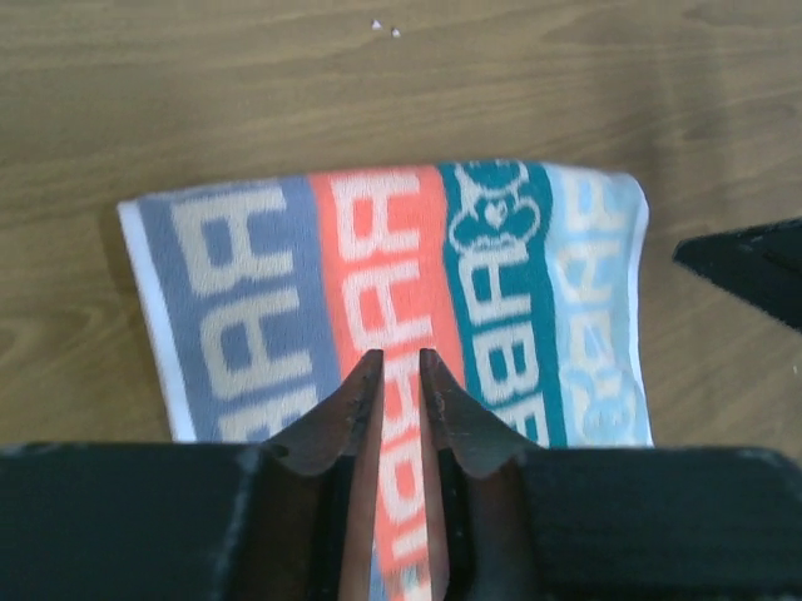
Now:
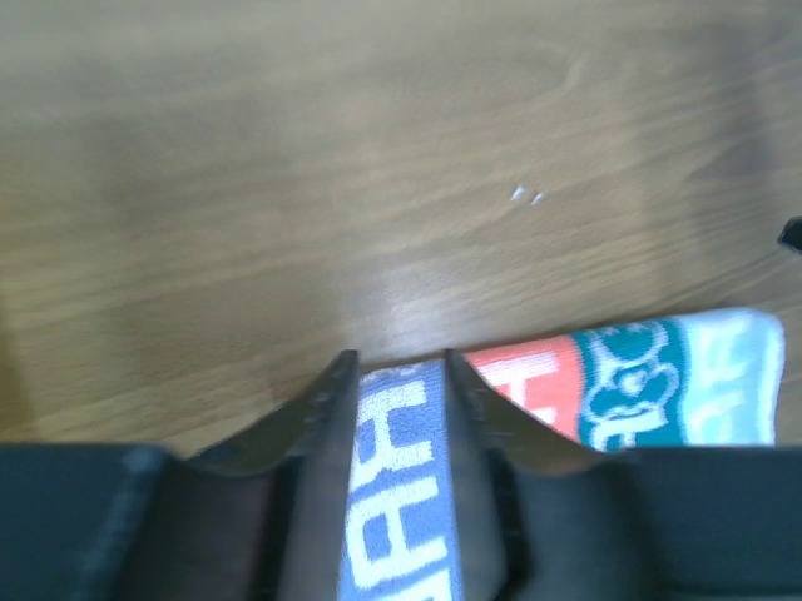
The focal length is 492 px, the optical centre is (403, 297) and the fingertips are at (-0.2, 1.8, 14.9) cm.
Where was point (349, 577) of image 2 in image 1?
[206, 386]
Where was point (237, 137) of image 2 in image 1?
out of view
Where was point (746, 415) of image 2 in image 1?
[611, 264]
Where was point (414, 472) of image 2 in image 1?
[274, 282]
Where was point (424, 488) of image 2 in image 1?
[284, 299]
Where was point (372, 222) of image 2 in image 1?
[222, 31]
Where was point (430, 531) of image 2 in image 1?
[292, 343]
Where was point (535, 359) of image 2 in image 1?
[397, 180]
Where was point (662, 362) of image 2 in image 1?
[522, 197]
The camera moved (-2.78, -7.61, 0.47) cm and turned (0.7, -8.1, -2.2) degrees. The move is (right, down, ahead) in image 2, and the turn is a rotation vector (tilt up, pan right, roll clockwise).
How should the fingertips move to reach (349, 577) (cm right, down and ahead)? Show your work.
Match in image 1: (206, 386)
Lens distortion: small
Without the rotation = (206, 386) rotated by (-0.7, 8.1, 2.2) degrees = (279, 382)
Disparity in y = 382 − 577 = -195 px
Pixels from centre = 382 − 297 = 85 px
Depth = (focal length × move down − pixels from centre × move ahead) / disparity = (492 × (-7.61) − 85 × 0.47) / (-195) = (-3744.12 − 39.95) / (-195) = -3784.07 / (-195) = 19.4 cm
Right of the camera ≈ -2.2 cm
Down from the camera ≈ 11.3 cm
From the fingertips = (right, down, depth) − fingertips = (-2.2, 11.3, 19.4) − (-0.2, 1.8, 14.9) = (-2.0, 9.5, 4.5) cm
Would the fingertips close on that exact spot? no
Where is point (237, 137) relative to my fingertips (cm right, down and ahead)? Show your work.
Match in image 1: out of view, so can't triangulate
Depth by eye ≈ 18.6 cm
Right of the camera = (x − centre x) × depth / focal length = (237 − 403) × 18.6 / 492 = -6.3 cm
Down from the camera = (y − centre y) × depth / focal length = (137 − 297) × 18.6 / 492 = -6.0 cm
From the fingertips = (right, down, depth) − fingertips = (-6.3, -6.0, 18.6) − (-0.2, 1.8, 14.9) = (-6.1, -7.8, 3.7) cm
Would the fingertips close on that exact spot? no
